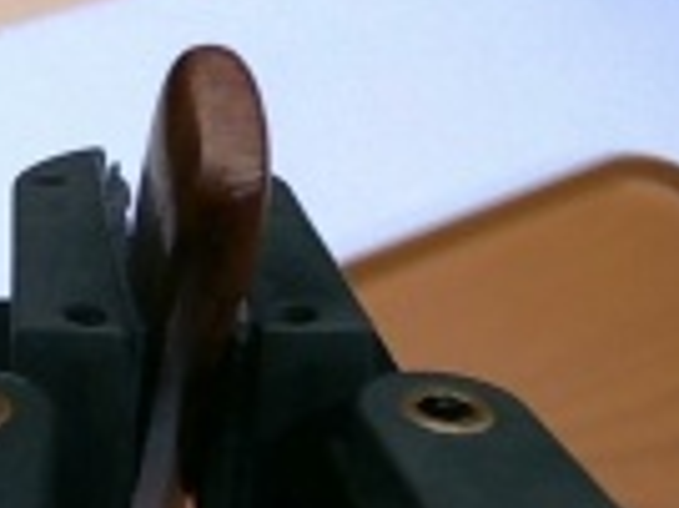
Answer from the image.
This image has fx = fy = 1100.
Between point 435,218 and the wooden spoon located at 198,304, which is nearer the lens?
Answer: The wooden spoon located at 198,304
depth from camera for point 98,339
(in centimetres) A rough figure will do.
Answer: 8 cm
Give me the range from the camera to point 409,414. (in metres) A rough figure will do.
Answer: 0.08 m
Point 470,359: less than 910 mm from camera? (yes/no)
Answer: Yes
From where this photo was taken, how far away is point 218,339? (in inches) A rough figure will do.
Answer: 3 in
